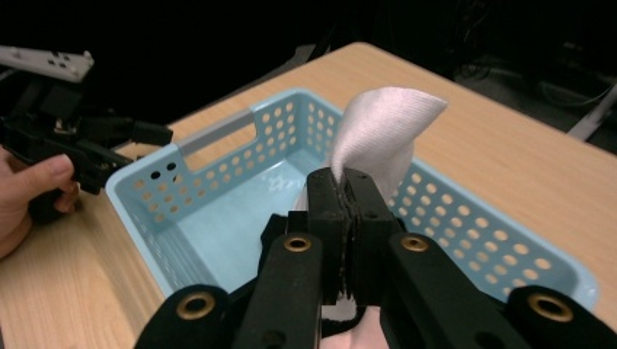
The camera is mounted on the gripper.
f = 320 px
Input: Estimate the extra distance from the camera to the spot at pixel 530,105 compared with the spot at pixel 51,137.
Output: 121.7 cm
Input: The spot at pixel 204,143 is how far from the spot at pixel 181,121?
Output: 17.1 cm
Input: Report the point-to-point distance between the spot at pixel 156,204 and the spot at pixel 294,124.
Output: 16.4 cm
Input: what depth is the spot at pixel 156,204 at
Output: 28.9 cm
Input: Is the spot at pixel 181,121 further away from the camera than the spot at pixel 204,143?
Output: yes
